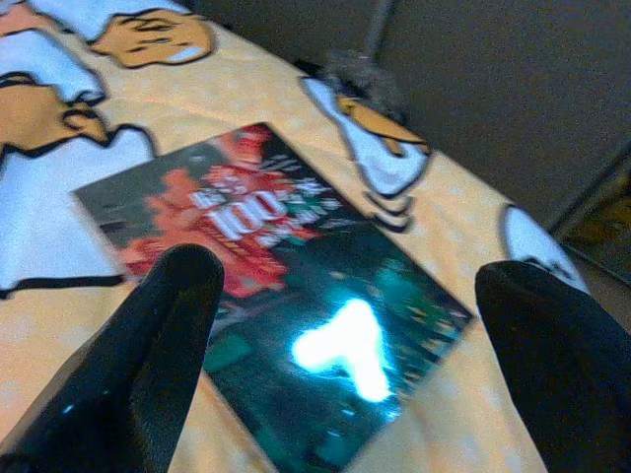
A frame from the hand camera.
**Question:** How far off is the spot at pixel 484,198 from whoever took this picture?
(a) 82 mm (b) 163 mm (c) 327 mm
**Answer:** c

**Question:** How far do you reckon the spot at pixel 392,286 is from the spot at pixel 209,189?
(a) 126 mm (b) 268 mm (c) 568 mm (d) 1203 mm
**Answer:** a

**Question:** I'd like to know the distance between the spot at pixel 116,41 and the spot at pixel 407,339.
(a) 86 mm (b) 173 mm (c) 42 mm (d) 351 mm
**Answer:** d

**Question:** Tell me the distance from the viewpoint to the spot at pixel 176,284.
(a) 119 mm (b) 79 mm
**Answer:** b

